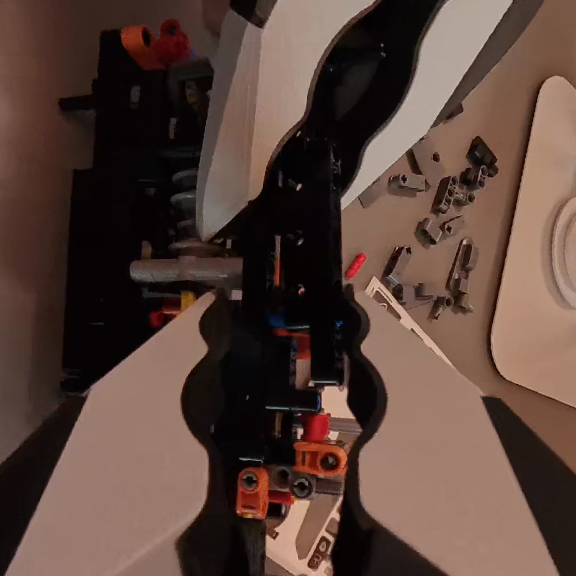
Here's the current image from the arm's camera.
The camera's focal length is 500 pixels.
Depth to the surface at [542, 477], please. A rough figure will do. 0.07 meters
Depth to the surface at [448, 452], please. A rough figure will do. 0.08 meters
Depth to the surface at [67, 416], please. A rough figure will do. 0.09 meters
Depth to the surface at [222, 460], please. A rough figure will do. 0.14 meters
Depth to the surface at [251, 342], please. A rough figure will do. 0.15 meters
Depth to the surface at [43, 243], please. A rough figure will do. 0.19 meters
